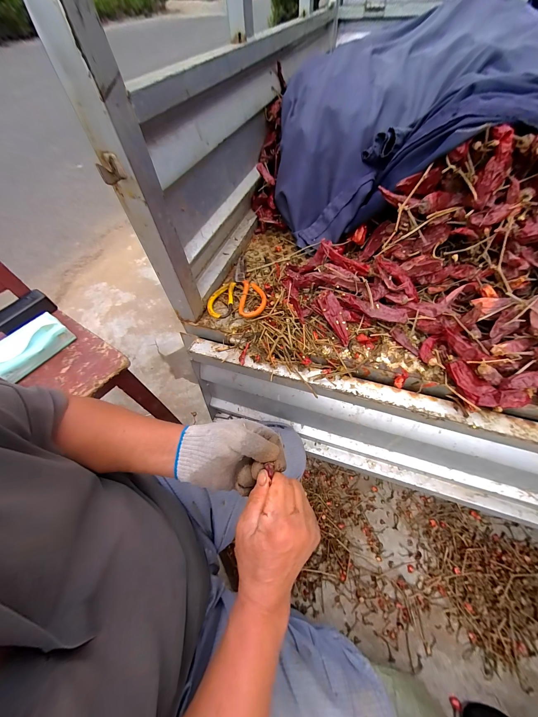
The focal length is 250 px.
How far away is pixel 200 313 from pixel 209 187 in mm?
222

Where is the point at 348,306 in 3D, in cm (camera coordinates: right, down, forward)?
(14.8, -9.6, 46.4)

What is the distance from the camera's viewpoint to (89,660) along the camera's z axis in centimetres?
19.8

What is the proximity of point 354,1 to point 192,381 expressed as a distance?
1.710 meters

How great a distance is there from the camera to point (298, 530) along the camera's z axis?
0.251 m

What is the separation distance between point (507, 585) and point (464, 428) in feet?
2.104

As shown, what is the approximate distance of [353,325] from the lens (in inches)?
17.98

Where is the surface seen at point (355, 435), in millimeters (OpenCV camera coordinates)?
(181, 163, 529)

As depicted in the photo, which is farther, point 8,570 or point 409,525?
point 409,525

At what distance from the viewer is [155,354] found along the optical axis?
46.47 inches

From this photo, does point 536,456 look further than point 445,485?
No

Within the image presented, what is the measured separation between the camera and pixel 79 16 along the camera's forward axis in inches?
7.75

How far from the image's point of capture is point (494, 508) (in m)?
0.529

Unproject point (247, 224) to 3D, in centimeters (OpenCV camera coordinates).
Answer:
(-5.4, -33.6, 62.8)

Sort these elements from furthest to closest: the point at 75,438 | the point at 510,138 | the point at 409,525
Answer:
the point at 409,525, the point at 510,138, the point at 75,438

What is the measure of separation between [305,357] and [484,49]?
2.228 ft

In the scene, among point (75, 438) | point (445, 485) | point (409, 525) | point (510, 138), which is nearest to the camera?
point (75, 438)

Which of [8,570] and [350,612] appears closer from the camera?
[8,570]

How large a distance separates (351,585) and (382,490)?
0.270 m

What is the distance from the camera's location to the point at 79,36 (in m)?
0.203

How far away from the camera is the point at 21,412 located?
269 millimetres

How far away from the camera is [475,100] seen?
1.290ft

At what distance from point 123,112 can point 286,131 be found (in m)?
0.491
